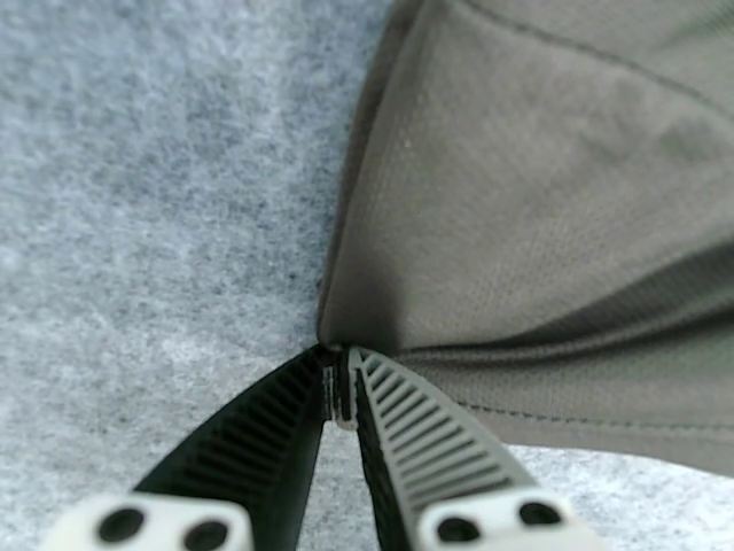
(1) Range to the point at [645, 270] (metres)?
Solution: 0.110 metres
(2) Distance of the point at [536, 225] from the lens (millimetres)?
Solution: 104 millimetres
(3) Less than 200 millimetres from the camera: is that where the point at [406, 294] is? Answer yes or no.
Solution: Yes
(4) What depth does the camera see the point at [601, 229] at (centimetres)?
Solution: 10.5 centimetres
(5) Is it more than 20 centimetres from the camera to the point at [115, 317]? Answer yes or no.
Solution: No
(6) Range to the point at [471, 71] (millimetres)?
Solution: 87 millimetres
